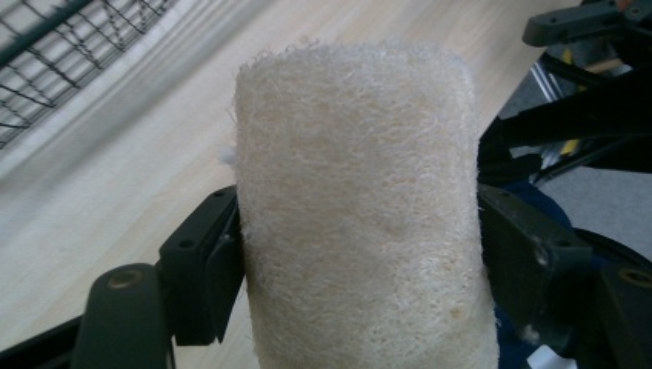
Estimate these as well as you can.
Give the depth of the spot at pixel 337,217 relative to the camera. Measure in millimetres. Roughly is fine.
68
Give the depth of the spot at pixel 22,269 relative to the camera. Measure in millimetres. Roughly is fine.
157
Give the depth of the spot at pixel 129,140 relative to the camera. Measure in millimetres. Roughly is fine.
171
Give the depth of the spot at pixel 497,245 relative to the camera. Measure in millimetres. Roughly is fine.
80
